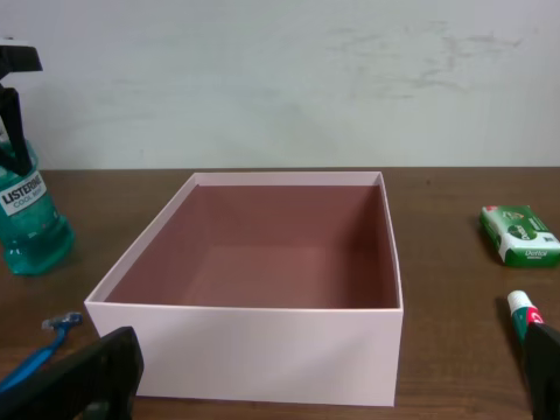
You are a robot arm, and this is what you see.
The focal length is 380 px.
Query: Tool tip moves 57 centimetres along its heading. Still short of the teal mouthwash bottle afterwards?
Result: No.
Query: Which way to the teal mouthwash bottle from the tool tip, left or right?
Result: left
